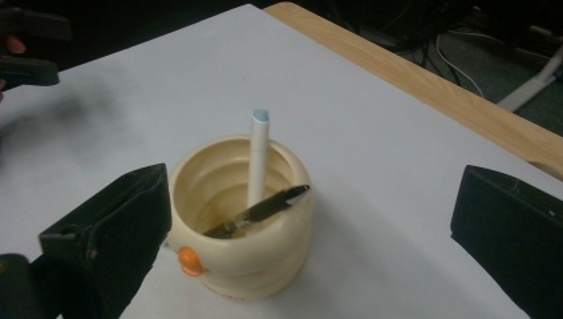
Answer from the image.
The depth gap between the surface at (x=191, y=129) and the farther surface at (x=234, y=19) is 178 millimetres.
Out of the surface at (x=300, y=182) and the surface at (x=266, y=91), closest to the camera is the surface at (x=300, y=182).
From the viewpoint of this photo, the surface at (x=282, y=79) is 420 millimetres away.
The vector from the surface at (x=282, y=79) to the surface at (x=191, y=129) has a length of 150 millimetres.
Measured from the camera, the closer of the surface at (x=69, y=230) and the surface at (x=406, y=180) is the surface at (x=69, y=230).
The distance of the surface at (x=300, y=182) from the surface at (x=406, y=180) is about 167 millimetres.
The vector from the surface at (x=234, y=19) to the surface at (x=69, y=230) has a length of 558 millimetres.
